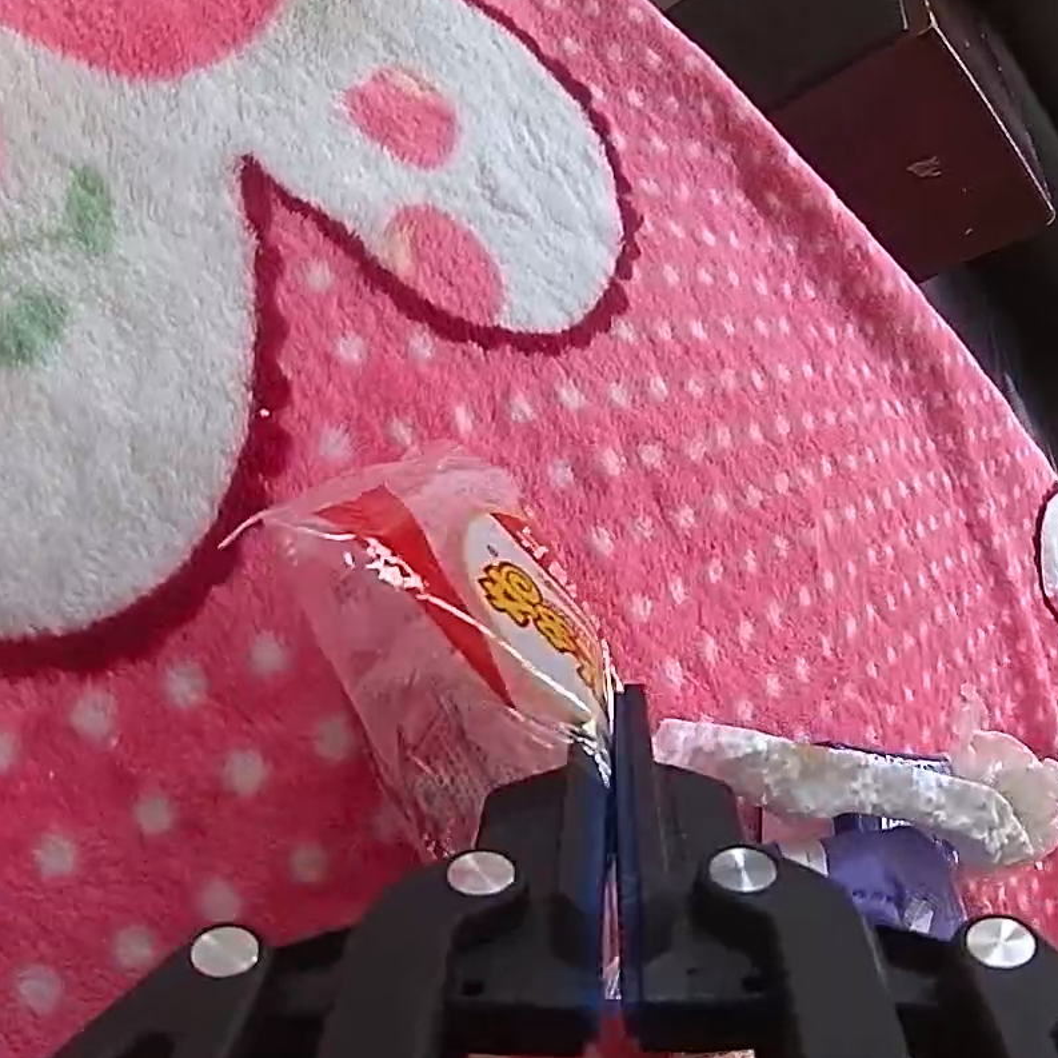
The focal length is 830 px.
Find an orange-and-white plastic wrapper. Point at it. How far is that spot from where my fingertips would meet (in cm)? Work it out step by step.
Where the fingertips would meet: at (611, 721), depth ~ 13.1 cm
Orange-and-white plastic wrapper: at (466, 651), depth ~ 11.7 cm
Forward = object depth - fingertip depth = 11.7 - 13.1 = -1.4 cm
Right of the fingertips ~ -2.1 cm
Down from the fingertips ~ -1.4 cm
Total distance = sqrt(forward**2 + right**2 + down**2) = sqrt((-1.4)**2 + (-2.1)**2 + (-1.4)**2) = 2.9 cm
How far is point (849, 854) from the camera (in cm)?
16.3
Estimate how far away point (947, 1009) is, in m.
0.06
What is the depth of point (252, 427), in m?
0.14
